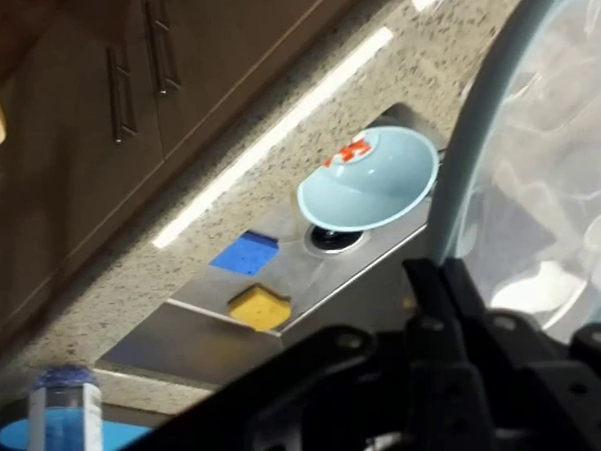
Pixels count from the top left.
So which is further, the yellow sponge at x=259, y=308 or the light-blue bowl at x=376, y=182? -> The yellow sponge
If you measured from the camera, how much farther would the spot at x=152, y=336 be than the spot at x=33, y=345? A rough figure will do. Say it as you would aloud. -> Eighteen centimetres
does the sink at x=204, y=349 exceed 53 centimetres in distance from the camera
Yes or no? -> Yes
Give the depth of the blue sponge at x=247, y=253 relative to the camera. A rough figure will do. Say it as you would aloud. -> Ninety-one centimetres
